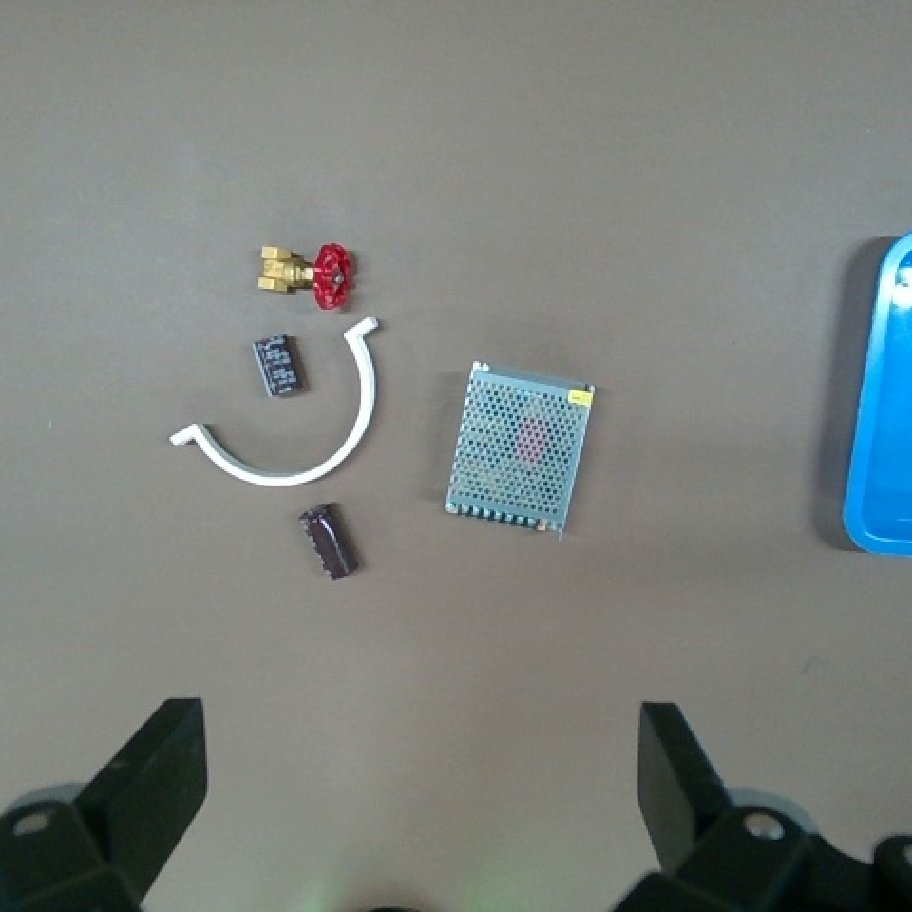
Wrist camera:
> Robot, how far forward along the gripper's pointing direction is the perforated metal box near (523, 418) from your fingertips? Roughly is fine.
17 in.
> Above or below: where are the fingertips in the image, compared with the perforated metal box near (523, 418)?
Below.
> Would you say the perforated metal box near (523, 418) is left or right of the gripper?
Right.
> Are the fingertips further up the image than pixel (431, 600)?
No.
